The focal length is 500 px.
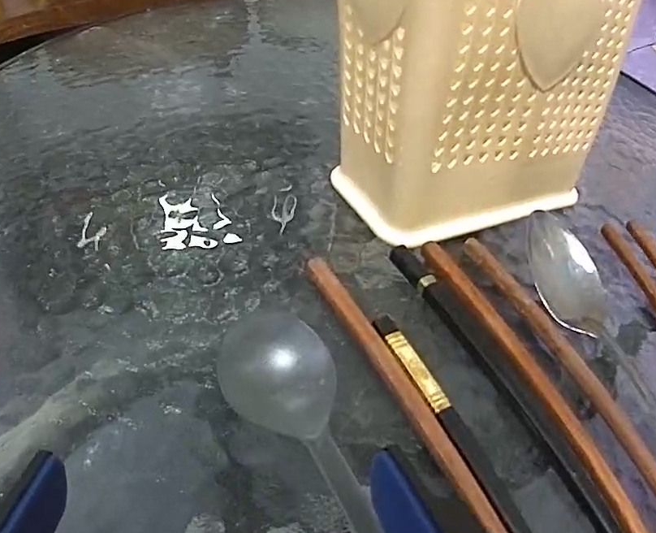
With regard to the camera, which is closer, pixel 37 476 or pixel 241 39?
pixel 37 476

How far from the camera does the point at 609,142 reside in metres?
0.334

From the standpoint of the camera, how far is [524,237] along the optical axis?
0.229m

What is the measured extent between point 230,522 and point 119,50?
0.425 metres

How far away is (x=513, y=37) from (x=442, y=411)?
13.3cm

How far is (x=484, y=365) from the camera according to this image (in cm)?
16.8

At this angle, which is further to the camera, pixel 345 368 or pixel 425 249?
pixel 425 249

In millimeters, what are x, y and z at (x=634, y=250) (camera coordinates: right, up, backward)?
(170, 13, -235)

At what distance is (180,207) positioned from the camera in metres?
0.224

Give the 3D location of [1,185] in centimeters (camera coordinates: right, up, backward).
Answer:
(-18.1, 5.1, -23.5)

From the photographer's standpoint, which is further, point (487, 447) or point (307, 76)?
point (307, 76)

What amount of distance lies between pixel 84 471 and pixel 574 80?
0.809 feet

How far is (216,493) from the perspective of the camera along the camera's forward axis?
128 millimetres

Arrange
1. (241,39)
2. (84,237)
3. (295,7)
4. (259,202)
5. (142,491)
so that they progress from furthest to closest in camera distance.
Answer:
(295,7) → (241,39) → (259,202) → (84,237) → (142,491)

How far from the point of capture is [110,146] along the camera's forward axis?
266mm

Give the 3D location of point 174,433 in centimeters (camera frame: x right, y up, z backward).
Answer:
(-4.6, -5.1, -14.1)

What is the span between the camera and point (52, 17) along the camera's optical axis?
1.909 feet

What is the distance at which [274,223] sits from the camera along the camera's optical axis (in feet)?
0.716

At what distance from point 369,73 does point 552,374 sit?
13.2 centimetres

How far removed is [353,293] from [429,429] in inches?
2.53

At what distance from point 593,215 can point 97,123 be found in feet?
1.008

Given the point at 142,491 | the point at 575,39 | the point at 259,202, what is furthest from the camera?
the point at 259,202

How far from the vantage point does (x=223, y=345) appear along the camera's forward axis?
167mm
